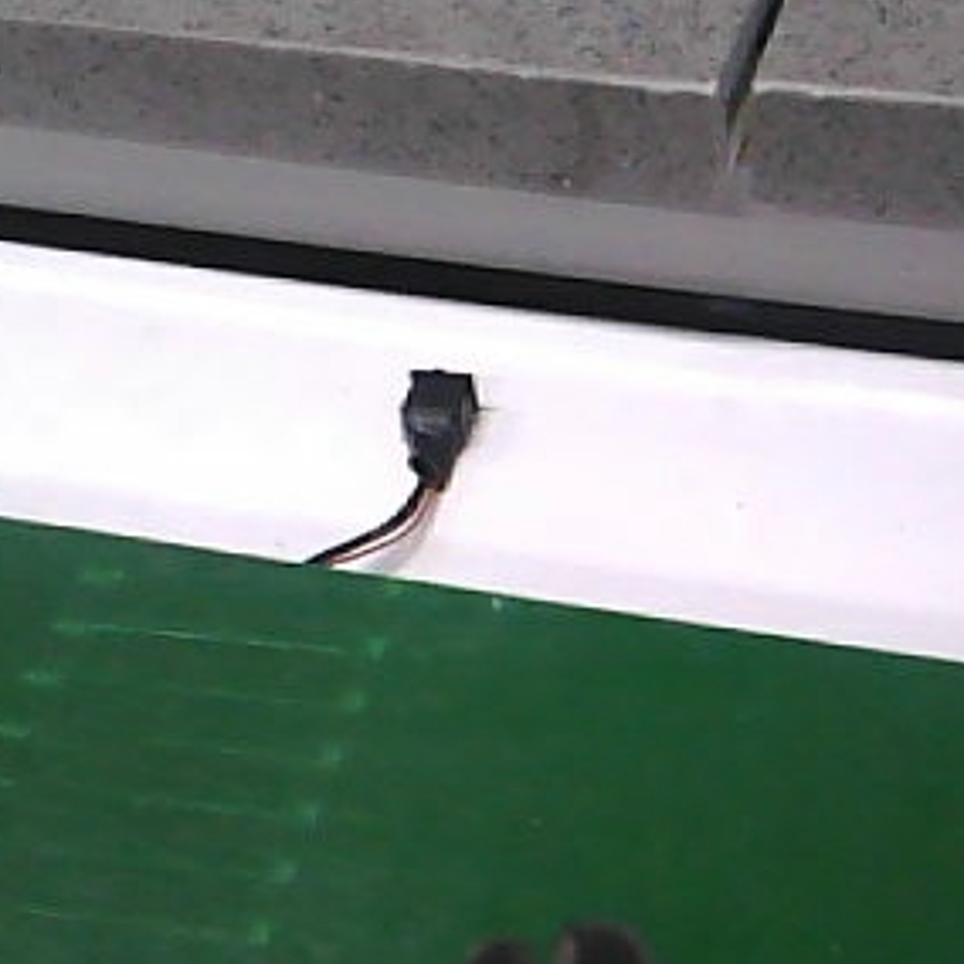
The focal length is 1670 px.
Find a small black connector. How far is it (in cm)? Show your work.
Pixel: (446, 398)
Edges: (439, 371), (439, 490)
Apparent span = 490 - 371 = 119 px
Real span ≈ 3.7 cm
Distance from the camera = focal length × real span / apparent span = 1670 × 3.7 / 119 = 51.9 cm
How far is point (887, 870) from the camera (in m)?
0.33
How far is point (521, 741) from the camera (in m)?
0.35
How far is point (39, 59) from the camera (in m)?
0.53
